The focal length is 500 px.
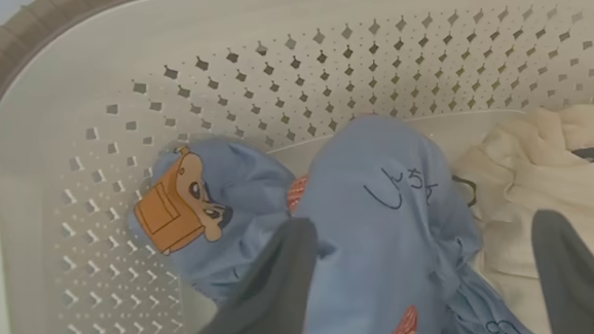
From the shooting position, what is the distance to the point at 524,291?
0.204m

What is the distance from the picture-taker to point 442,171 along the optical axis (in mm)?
231

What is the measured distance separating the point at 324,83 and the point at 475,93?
8.5cm

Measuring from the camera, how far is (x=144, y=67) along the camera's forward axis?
0.724 feet

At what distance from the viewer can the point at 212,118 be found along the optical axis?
26.3 cm

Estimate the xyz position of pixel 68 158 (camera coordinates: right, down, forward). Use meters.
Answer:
(-0.083, -0.003, 0.217)

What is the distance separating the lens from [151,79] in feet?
0.747

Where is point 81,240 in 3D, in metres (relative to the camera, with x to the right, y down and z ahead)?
(-0.080, 0.029, 0.221)

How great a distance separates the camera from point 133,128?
0.241 metres

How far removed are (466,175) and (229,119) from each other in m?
0.123

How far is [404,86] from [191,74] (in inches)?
4.14

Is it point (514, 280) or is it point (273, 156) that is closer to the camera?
point (514, 280)

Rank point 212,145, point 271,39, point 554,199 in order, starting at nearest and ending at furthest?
point 554,199
point 271,39
point 212,145

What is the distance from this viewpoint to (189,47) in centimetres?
22.0

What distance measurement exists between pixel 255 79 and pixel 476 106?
0.409 feet

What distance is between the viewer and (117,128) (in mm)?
234

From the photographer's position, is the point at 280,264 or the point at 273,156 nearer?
the point at 280,264

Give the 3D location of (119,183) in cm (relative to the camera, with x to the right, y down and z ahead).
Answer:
(-7.3, 0.7, 24.4)

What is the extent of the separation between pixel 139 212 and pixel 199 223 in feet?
0.086

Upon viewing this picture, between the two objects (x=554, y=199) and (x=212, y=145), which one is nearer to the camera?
(x=554, y=199)

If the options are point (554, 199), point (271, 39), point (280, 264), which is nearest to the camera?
point (280, 264)

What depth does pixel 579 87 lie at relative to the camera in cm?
23.7

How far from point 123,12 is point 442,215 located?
0.149 m
